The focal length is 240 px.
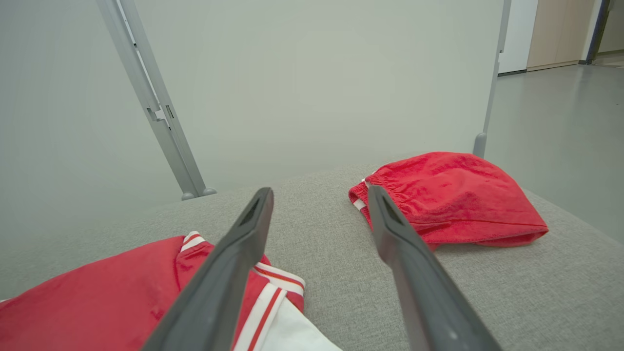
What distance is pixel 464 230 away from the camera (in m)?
0.238

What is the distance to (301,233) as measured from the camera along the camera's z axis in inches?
11.78

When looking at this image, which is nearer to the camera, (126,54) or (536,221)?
(536,221)

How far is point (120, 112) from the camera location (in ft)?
2.027

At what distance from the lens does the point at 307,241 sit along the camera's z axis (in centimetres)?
28.5

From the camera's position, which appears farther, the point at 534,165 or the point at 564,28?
the point at 564,28

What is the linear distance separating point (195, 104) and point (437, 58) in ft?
2.245

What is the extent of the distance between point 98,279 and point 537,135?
7.862ft

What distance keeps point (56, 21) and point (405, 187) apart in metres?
0.819

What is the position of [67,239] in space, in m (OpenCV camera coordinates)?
(-0.392, 0.103, 0.372)

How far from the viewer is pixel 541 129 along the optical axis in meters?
1.746

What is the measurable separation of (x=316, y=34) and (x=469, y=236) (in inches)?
22.76

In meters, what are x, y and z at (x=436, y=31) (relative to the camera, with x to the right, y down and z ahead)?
(0.344, -0.395, 0.645)

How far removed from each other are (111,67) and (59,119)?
21.0cm

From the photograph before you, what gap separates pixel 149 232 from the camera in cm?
34.7

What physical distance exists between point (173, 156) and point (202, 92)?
0.677 ft

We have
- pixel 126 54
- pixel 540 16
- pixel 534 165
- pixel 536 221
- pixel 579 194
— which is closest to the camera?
pixel 536 221

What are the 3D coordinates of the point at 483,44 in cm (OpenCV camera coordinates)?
(50.5, -38.2, 68.1)

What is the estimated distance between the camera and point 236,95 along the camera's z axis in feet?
2.103

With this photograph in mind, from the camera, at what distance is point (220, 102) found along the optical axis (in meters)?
0.643

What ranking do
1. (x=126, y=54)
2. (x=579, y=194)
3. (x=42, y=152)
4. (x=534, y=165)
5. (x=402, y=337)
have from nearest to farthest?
1. (x=402, y=337)
2. (x=126, y=54)
3. (x=42, y=152)
4. (x=579, y=194)
5. (x=534, y=165)

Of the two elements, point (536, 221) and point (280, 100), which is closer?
point (536, 221)

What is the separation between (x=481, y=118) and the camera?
2.584ft
